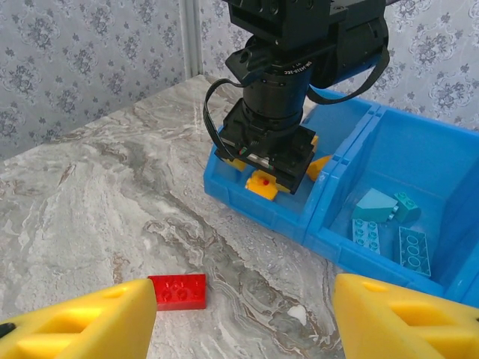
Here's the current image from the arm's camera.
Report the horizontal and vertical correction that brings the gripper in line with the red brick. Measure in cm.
left: 6.6, down: 16.3
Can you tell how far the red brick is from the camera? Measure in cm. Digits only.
30.3
